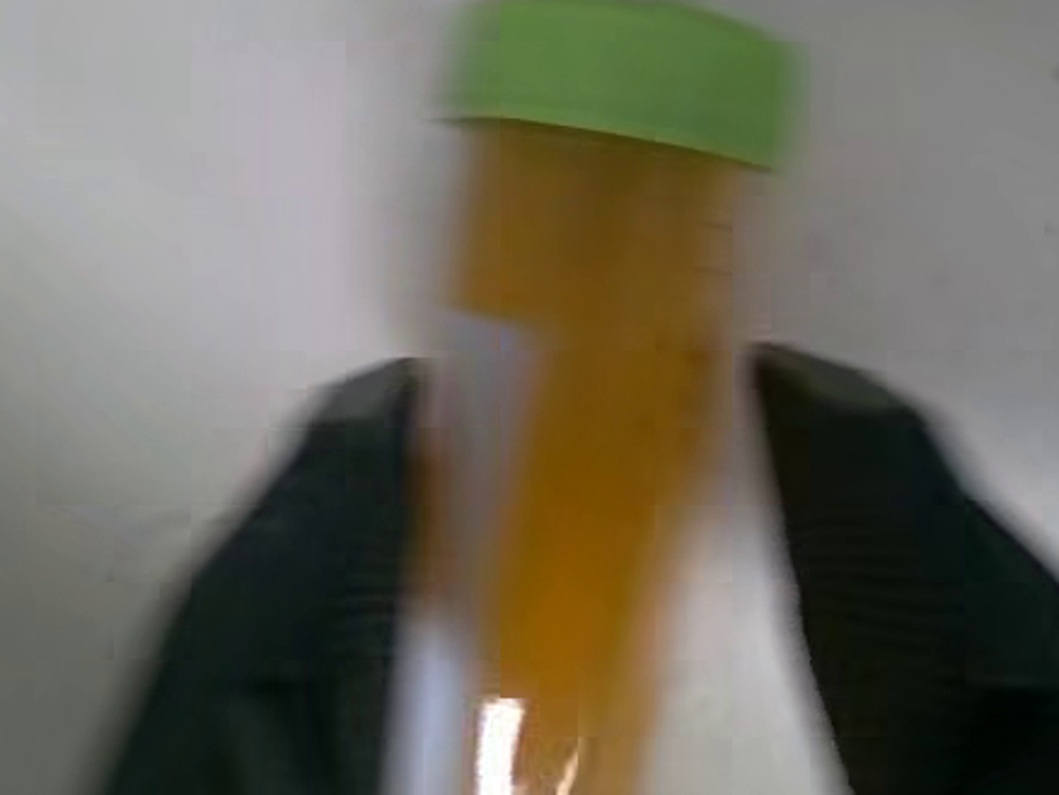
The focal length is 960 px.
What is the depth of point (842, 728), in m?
0.079
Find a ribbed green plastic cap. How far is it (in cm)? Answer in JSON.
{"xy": [637, 68], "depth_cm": 8.5}
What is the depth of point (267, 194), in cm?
11.9
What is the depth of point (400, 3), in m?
0.115
